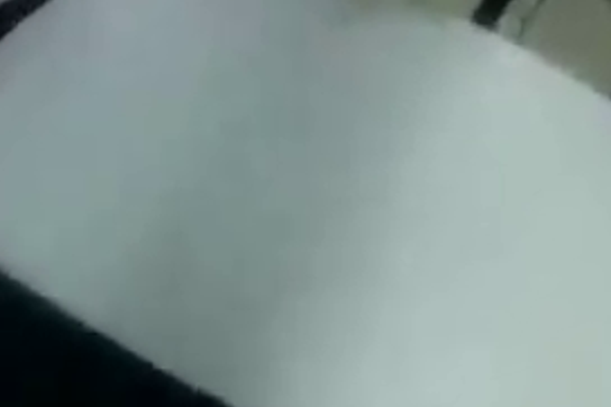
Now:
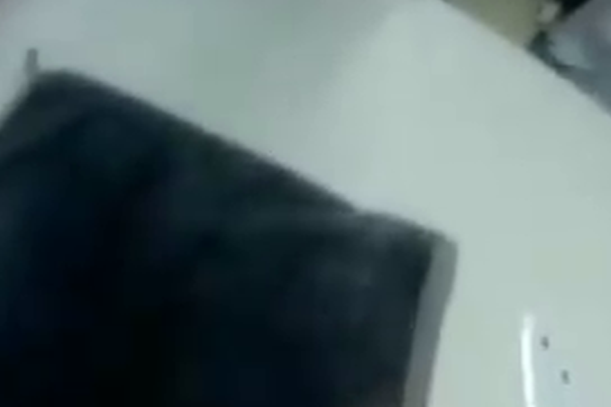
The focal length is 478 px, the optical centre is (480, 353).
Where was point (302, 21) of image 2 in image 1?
[299, 105]
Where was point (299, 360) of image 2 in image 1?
out of view
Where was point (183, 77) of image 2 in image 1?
[106, 237]
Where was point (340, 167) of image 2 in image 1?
[327, 388]
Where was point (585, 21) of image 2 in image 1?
out of view
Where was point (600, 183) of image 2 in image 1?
out of view
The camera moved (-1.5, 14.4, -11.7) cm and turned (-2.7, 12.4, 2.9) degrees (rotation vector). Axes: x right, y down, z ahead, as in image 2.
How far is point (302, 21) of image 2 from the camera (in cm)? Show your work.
In image 1: (299, 105)
Lens distortion: too large to triangulate
Depth ≈ 34.8 cm
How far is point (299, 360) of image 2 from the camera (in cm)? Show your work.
In image 1: out of view, so can't triangulate
Depth ≈ 24.3 cm
